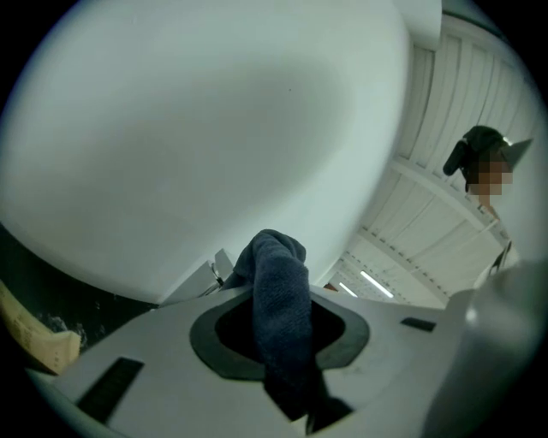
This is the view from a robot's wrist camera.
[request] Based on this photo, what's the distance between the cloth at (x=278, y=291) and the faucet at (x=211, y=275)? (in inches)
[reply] 4.4 inches
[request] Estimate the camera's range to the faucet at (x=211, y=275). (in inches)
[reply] 5.6 inches
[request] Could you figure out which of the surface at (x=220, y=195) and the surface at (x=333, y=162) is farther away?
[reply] the surface at (x=333, y=162)
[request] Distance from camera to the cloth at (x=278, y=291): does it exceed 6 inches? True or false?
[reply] false
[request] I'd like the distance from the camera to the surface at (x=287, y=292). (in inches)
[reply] 2.8 inches
